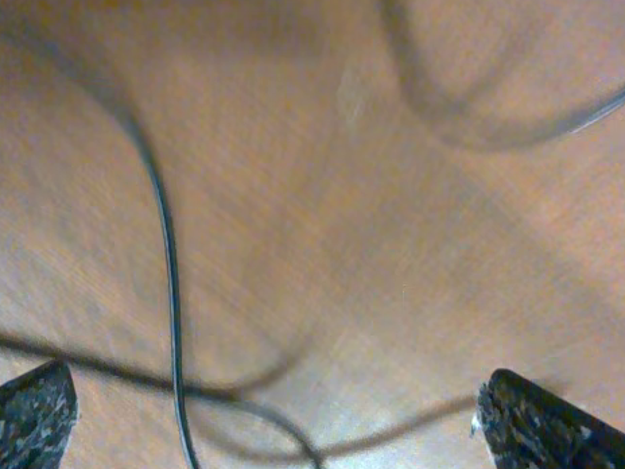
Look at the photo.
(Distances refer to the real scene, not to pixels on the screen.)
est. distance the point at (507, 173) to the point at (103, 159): 6.2 in
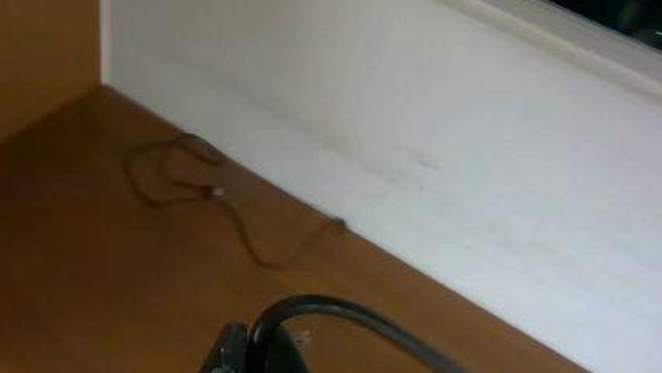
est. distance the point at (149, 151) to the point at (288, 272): 11.3 in
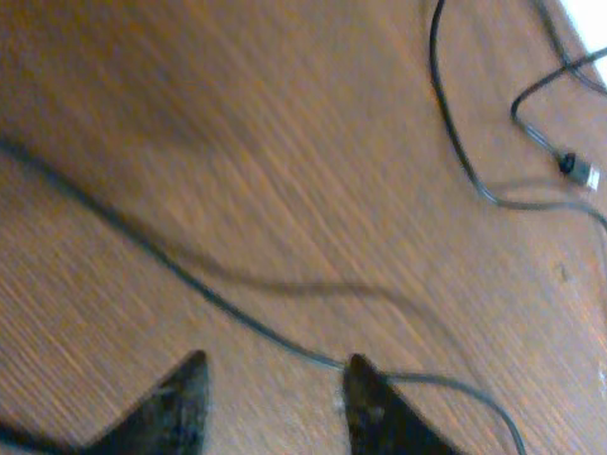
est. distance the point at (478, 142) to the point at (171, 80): 6.4 in
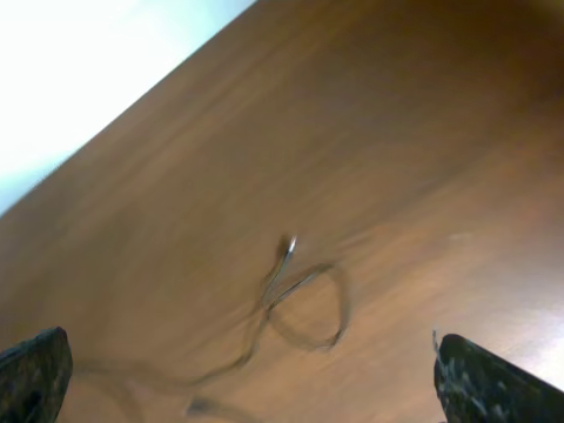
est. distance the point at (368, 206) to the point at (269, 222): 5.4 in
